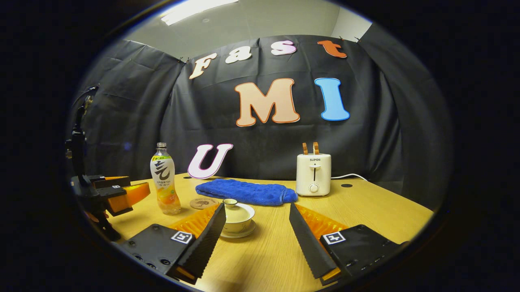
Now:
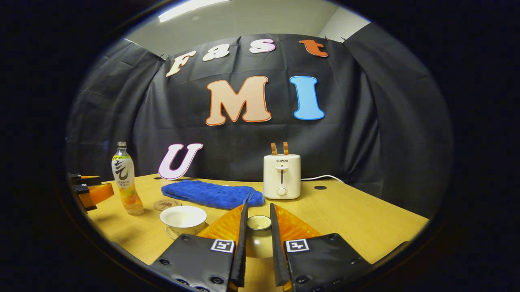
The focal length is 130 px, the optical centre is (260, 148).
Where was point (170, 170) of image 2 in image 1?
[200, 170]
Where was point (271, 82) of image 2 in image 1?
[297, 84]
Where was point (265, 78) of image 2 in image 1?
[291, 80]
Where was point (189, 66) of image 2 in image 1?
[213, 68]
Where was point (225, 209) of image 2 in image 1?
[261, 206]
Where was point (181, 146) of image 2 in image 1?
[210, 146]
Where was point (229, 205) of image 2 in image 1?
[266, 201]
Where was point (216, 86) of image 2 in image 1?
[244, 89]
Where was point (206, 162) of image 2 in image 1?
[236, 162]
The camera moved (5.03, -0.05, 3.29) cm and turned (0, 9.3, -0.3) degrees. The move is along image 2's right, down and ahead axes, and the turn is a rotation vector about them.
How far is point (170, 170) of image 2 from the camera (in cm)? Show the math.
Match in image 1: (200, 170)
Lens distortion: too large to triangulate
Estimated depth ≈ 63.7 cm
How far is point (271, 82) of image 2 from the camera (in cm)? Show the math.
Match in image 1: (297, 84)
Lens distortion: too large to triangulate
Estimated depth ≈ 66.8 cm
